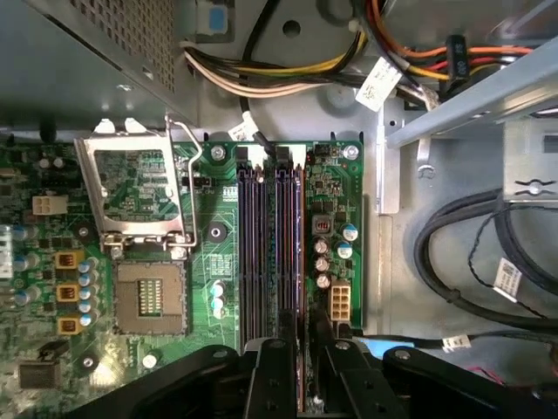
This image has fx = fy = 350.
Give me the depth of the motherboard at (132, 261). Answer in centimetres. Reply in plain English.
Looking through the camera, the motherboard at (132, 261) is about 19.0 cm away.

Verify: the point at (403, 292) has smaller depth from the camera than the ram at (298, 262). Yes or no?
No

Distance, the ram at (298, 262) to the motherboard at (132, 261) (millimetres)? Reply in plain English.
From the ram at (298, 262) to the motherboard at (132, 261) it is 93 mm.

